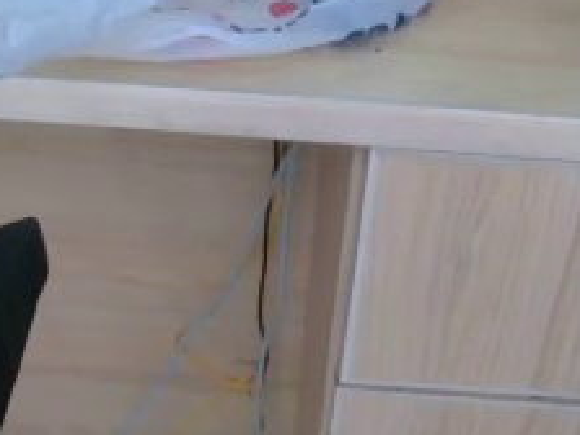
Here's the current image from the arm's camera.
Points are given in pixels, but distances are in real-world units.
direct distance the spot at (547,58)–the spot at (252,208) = 53 centimetres
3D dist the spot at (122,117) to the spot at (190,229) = 58 centimetres
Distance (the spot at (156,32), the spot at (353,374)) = 18 centimetres
